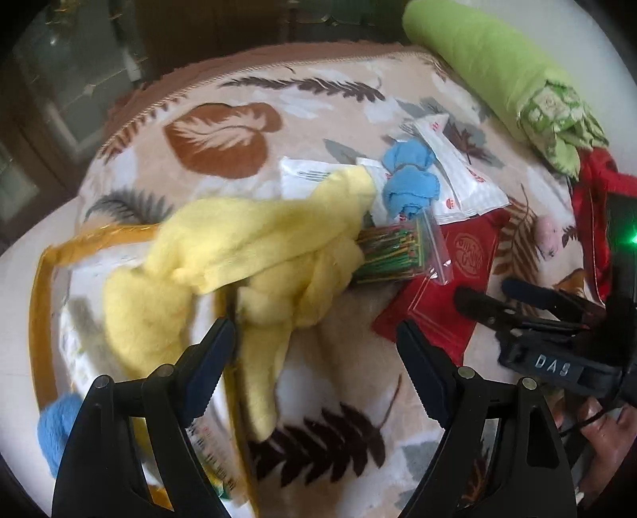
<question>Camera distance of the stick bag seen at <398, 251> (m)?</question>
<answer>About 0.157 m</answer>
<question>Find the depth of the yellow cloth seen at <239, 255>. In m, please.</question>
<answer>About 0.121 m</answer>
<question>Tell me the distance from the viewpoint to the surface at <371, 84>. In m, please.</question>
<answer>About 0.281 m</answer>
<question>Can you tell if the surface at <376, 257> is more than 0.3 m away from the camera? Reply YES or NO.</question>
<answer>NO</answer>
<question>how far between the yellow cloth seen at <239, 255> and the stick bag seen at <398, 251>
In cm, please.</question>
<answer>About 10.1 cm</answer>
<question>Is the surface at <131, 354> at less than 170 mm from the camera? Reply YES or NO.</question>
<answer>YES</answer>
